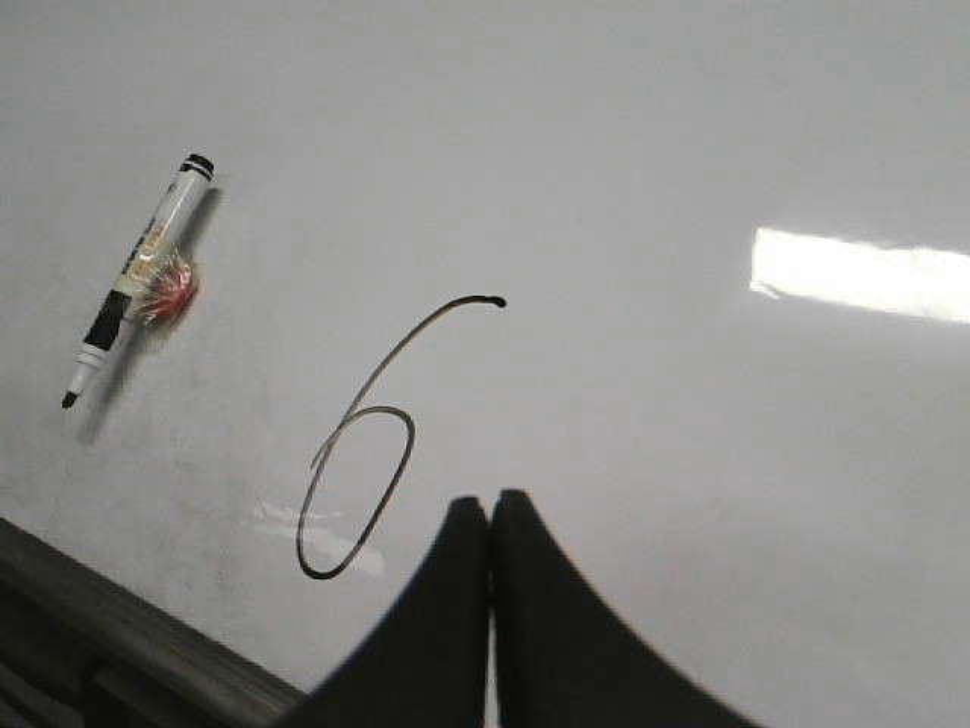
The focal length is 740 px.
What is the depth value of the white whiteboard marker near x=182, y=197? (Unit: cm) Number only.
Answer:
38.1
